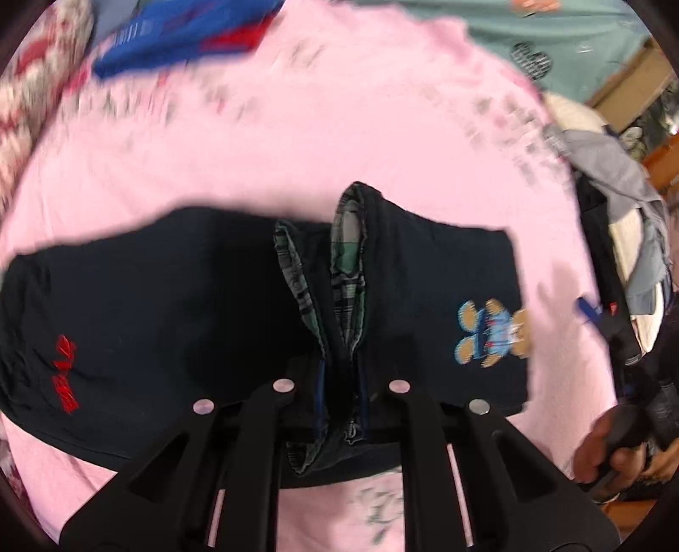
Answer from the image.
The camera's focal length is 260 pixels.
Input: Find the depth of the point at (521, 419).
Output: Somewhere near 17.1 centimeters.
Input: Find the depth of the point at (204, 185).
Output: Somewhere near 16.8 centimeters.
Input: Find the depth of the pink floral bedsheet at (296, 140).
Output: Somewhere near 19.7 centimeters.
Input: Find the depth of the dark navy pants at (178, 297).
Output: Somewhere near 11.5 centimeters.
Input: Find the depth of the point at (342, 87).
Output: Somewhere near 22.6 centimeters.
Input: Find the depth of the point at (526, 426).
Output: Somewhere near 17.2 centimeters.
